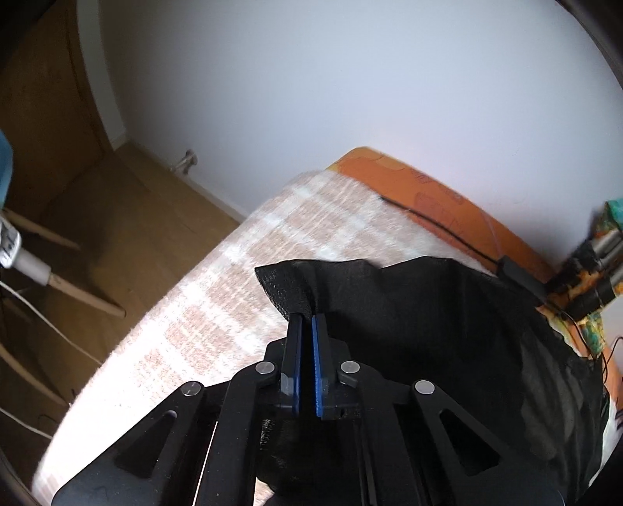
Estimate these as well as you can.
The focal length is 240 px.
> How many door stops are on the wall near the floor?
Just one
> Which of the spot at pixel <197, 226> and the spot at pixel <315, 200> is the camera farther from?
The spot at pixel <197, 226>
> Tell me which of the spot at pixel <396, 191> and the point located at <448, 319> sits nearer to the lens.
The point located at <448, 319>
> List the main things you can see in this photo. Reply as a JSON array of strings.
["black gripper", "black fabric", "checkered cloth", "orange patterned surface", "black cable", "white wall", "wooden floor", "door stop", "brown door"]
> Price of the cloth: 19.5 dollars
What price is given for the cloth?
The cloth is priced at 19.5 dollars.
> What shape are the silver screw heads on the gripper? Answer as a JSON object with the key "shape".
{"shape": "round"}
